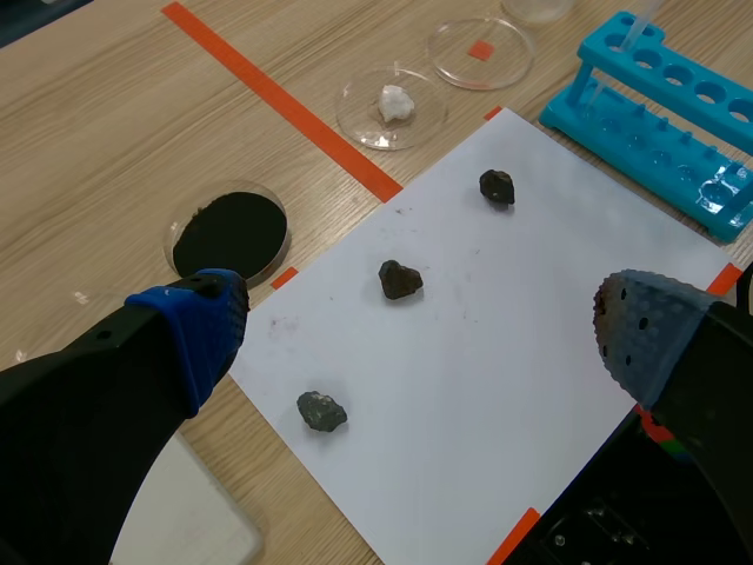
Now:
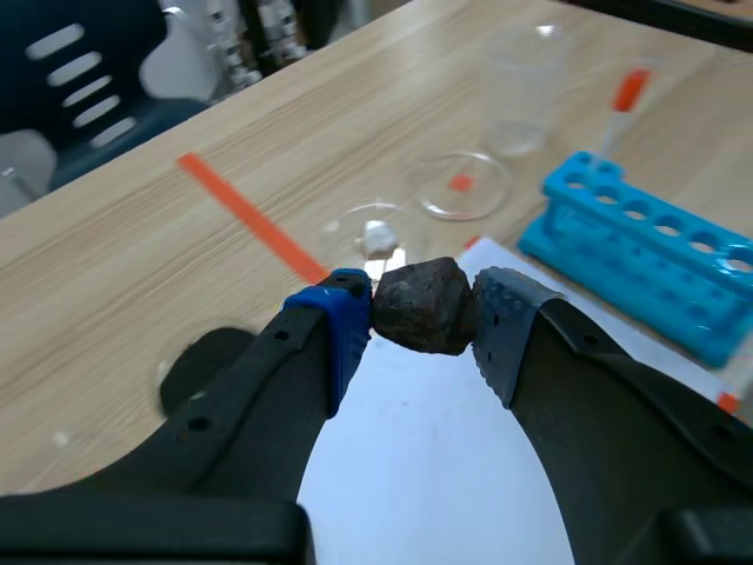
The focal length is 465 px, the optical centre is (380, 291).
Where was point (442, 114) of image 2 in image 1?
out of view
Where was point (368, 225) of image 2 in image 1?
[385, 90]
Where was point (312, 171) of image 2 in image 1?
[319, 29]
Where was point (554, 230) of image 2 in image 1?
[579, 102]
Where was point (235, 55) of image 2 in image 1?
out of view
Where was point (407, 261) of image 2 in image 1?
[426, 132]
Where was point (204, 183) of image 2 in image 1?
[198, 37]
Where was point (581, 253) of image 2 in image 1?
[606, 127]
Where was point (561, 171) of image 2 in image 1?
[601, 31]
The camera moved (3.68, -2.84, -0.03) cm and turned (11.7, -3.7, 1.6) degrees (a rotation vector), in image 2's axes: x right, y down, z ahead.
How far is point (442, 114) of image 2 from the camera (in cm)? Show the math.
Same point in image 1: out of view, so can't triangulate
Depth by eye ≈ 51.0 cm
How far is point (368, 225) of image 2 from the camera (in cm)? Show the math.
Same point in image 1: (385, 90)
Lens distortion: small
Corrected for the turn = (385, 90) rotated by (-11.7, 3.7, -1.6) degrees = (410, 194)
Disparity in x = 410 − 368 = 42 px
Pixels from centre = 410 − 380 = 30 px
Depth = (focal length × move right − pixels from centre × move ahead) / disparity = (465 × 3.68 − 30 × (-0.03)) / 42 = (1711.2 − (-0.9)) / 42 = 1712.1 / 42 = 40.8 cm
